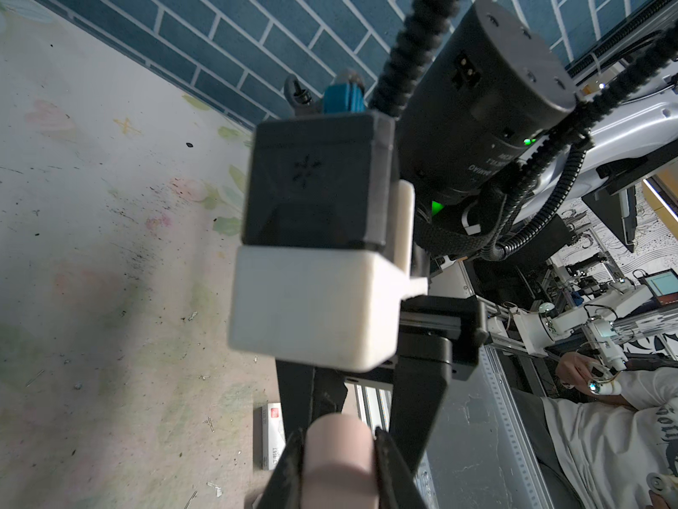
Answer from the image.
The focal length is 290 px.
Distance from the end of the fingers to the pink stapler at (338, 454), please. roughly 2.2 centimetres
